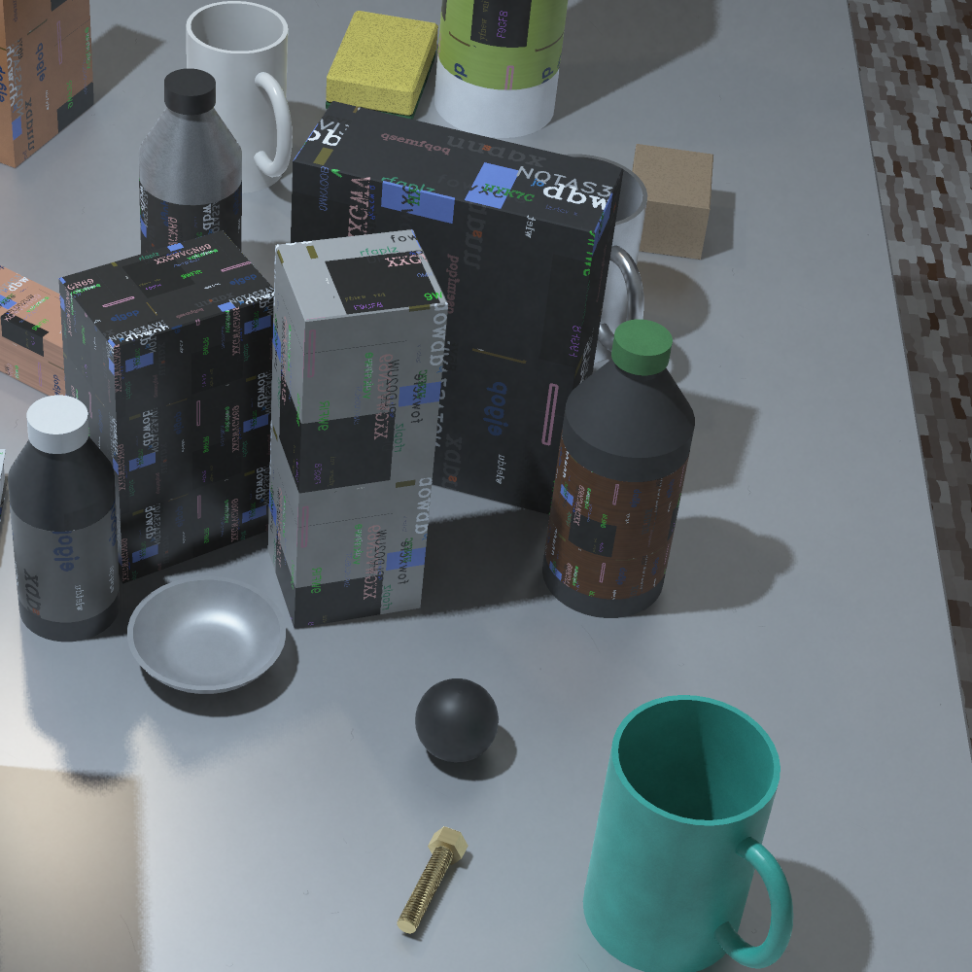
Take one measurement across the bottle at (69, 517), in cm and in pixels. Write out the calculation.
Actual size ≈ 5.2 cm
Edge pixels: (11, 521), (115, 515)
Apparent size = √((115 - 11)² + (521 - 515)²) = 104 px
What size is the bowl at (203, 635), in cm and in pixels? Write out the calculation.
Actual size ≈ 8.2 cm
Edge pixels: (127, 635), (285, 635)
Apparent size = 285 - 127 = 158 px
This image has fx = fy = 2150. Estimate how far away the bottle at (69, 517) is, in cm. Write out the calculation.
Distance from the camera = focal length × actual size / apparent size = 2150 × 5.2 / 104 = 107.5 cm
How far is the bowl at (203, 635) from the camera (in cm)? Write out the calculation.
Distance from the camera = focal length × actual size / apparent size = 2150 × 8.2 / 158 = 111.6 cm
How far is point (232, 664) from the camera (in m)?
1.139
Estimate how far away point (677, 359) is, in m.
1.369
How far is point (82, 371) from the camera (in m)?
1.122
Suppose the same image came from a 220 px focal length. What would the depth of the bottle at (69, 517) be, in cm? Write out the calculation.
Distance from the camera = focal length × actual size / apparent size = 220 × 5.2 / 104 = 11.0 cm
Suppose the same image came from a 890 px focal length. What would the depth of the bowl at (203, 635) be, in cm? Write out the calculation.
Distance from the camera = focal length × actual size / apparent size = 890 × 8.2 / 158 = 46.2 cm
